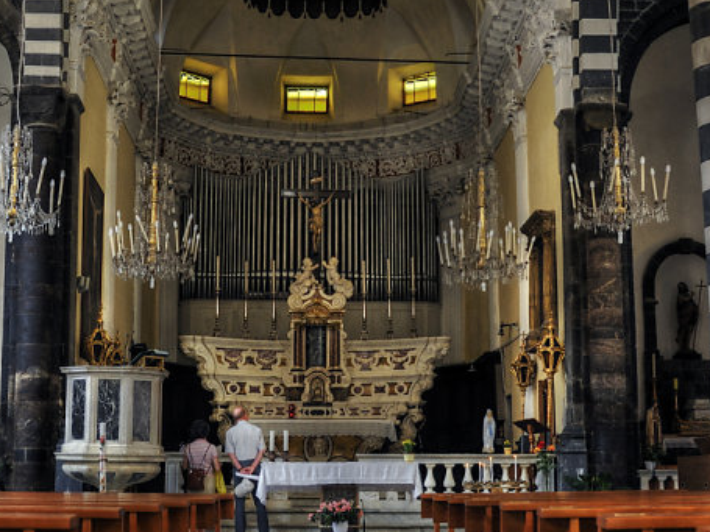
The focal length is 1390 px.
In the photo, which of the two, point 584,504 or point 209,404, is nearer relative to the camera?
point 584,504

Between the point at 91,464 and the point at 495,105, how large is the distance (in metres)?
9.88

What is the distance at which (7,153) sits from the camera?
528 inches

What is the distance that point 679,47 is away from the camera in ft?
60.6

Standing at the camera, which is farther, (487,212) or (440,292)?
(440,292)

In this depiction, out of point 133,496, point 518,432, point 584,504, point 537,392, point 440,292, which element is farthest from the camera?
point 440,292

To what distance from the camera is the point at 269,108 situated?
27110 millimetres

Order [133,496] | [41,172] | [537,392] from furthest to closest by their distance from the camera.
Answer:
[537,392] > [41,172] > [133,496]

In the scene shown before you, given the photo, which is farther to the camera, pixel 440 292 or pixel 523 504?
pixel 440 292

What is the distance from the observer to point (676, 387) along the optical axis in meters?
17.9

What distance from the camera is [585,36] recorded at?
15.2 metres

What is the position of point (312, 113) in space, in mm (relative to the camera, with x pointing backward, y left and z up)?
(-27094, 826, 2997)

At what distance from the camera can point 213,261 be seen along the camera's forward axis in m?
25.4

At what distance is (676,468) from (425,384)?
6.80 m

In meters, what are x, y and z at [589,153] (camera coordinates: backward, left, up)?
(-15.07, -2.53, 1.22)

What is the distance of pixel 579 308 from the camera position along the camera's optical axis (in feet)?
49.5

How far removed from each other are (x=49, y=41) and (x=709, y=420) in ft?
28.7

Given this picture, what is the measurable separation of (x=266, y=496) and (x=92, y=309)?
3039 millimetres

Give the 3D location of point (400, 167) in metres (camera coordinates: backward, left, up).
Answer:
(-25.66, -0.83, 1.82)

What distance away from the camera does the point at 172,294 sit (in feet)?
80.5

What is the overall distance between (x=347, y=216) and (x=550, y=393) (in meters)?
10.0

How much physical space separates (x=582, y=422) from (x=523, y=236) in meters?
4.00

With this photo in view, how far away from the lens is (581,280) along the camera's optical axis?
15107 mm
